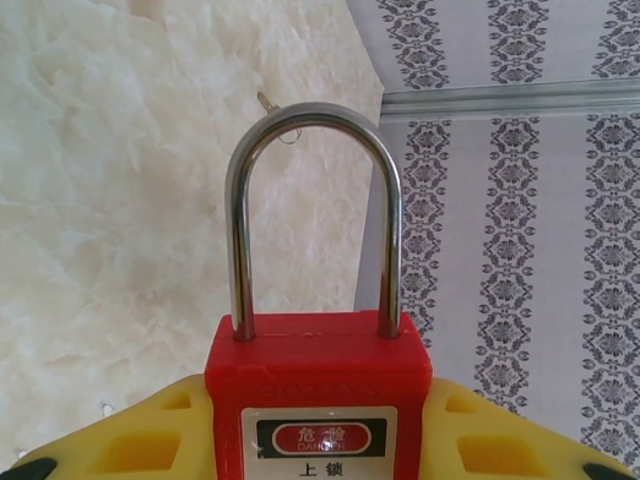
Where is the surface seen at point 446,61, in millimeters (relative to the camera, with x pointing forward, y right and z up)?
(713, 188, 265)

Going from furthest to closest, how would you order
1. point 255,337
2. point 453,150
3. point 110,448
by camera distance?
1. point 453,150
2. point 255,337
3. point 110,448

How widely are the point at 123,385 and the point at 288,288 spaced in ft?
0.752

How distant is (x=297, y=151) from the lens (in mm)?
497

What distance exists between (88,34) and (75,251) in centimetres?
11.4

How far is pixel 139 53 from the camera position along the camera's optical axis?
0.283 meters

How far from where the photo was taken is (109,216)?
10.61 inches

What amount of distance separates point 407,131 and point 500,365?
0.399 m

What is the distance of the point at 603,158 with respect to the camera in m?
0.695

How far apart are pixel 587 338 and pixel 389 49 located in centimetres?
48.6

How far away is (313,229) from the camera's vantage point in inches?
21.55

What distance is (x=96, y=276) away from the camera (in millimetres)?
264

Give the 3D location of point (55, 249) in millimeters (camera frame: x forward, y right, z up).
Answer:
(238, -132, -5)

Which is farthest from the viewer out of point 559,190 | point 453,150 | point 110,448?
point 453,150

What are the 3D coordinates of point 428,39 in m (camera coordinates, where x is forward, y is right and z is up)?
(0.670, 0.152, 0.280)

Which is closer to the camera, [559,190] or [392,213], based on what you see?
[392,213]

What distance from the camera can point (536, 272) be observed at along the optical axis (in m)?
0.688

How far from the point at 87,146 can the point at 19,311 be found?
3.58 inches

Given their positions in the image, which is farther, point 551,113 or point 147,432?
point 551,113

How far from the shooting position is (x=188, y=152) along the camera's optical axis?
33.2cm

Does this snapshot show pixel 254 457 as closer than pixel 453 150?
Yes

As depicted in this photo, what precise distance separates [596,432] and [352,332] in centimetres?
66.4

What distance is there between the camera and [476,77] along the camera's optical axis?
739 mm
